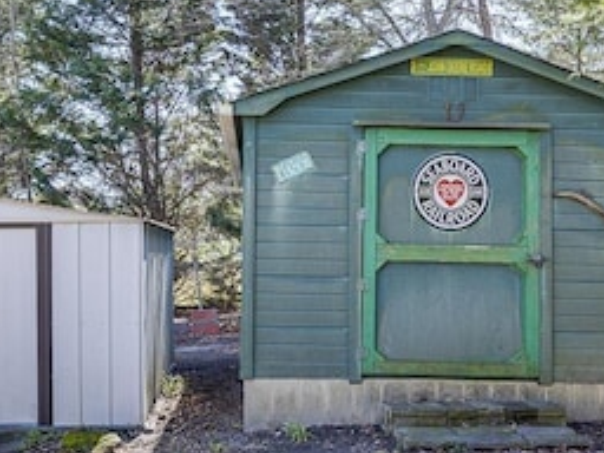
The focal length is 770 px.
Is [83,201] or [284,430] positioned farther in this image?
[83,201]

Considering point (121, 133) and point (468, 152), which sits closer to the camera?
point (468, 152)

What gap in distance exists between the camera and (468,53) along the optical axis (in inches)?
222

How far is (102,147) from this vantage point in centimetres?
1421

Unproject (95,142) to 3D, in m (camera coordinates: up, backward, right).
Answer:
(1.49, -14.14, -3.75)

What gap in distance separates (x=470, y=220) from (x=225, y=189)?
9198 mm

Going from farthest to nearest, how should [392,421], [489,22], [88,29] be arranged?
[88,29] → [489,22] → [392,421]

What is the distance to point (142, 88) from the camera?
565 inches

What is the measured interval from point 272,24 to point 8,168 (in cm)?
556

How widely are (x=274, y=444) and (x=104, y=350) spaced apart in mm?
1618

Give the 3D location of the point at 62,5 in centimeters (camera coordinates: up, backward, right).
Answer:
(397, -1434, -436)

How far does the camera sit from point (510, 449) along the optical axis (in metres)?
4.86

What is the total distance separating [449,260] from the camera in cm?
556

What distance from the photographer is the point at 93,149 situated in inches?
559

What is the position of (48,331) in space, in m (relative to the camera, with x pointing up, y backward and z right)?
(-0.82, -5.89, -1.96)

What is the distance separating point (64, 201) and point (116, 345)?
29.5ft

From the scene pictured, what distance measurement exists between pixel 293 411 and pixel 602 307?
92.7 inches

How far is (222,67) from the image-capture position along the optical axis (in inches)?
569

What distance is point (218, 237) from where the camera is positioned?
15.0 m

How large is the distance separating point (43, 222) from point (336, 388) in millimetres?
2566

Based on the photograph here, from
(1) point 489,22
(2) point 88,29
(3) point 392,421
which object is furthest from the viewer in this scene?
(2) point 88,29

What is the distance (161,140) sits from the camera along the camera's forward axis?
1462cm

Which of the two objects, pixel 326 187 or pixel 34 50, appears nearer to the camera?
pixel 326 187
